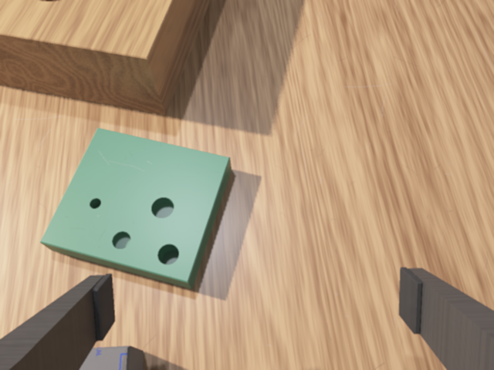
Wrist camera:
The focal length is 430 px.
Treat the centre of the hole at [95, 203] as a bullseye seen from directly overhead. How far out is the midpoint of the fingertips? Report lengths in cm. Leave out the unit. 9.3
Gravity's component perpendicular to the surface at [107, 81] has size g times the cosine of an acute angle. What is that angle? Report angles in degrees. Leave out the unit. 90
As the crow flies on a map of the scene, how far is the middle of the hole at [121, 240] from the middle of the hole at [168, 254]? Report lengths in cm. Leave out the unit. 2.3
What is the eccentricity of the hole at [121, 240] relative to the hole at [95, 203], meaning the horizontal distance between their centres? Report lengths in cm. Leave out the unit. 2.4
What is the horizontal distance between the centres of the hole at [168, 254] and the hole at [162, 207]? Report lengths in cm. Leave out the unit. 2.3
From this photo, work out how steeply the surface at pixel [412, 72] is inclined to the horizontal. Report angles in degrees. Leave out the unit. 0
